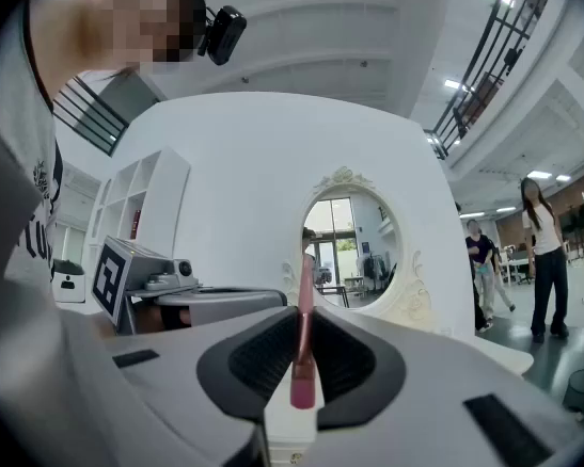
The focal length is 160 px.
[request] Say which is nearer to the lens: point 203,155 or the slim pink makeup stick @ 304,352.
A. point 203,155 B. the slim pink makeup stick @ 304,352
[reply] B.
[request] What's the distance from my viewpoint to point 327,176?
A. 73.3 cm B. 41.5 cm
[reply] A.
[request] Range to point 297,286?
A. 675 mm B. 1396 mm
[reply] A.
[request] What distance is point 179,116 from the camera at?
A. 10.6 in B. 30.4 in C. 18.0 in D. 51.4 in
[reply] D.
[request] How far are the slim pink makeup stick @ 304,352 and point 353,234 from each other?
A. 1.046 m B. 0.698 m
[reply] B.
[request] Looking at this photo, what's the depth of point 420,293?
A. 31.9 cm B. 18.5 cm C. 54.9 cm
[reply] C.
